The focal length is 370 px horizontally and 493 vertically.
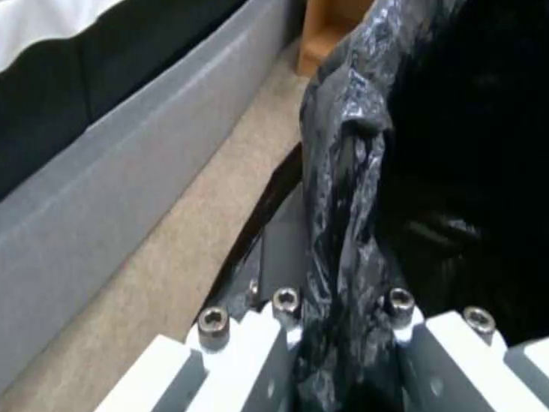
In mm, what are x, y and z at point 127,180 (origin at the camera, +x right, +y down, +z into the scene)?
(-213, -28, 542)

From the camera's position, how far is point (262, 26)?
860 mm

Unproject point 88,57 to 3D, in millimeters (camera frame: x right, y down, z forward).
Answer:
(-222, -133, 446)

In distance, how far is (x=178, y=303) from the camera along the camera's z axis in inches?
22.70

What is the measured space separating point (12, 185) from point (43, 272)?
0.09 meters

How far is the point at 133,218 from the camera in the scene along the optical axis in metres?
0.58

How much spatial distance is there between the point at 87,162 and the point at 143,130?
0.314ft

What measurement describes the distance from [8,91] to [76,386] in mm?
285

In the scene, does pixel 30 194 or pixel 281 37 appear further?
pixel 281 37

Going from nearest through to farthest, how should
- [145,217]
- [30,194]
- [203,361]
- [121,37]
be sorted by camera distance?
[203,361] < [30,194] < [121,37] < [145,217]

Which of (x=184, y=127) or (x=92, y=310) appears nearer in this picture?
(x=92, y=310)

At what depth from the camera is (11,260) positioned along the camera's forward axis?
403 millimetres

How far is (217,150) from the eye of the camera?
80.0cm

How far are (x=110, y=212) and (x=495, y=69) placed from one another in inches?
19.42

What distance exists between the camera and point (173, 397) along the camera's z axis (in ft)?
0.25

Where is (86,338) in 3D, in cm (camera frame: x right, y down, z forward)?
(-26.4, 13.9, 52.0)

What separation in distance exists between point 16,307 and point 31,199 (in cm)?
9.7

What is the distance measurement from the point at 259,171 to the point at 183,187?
17.1 centimetres

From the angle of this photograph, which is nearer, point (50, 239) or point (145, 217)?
point (50, 239)

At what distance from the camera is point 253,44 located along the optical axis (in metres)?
0.84

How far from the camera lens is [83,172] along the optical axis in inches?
18.20

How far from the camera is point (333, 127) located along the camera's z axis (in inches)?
4.35

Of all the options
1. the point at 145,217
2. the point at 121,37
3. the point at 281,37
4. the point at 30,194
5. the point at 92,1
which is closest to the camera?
the point at 92,1
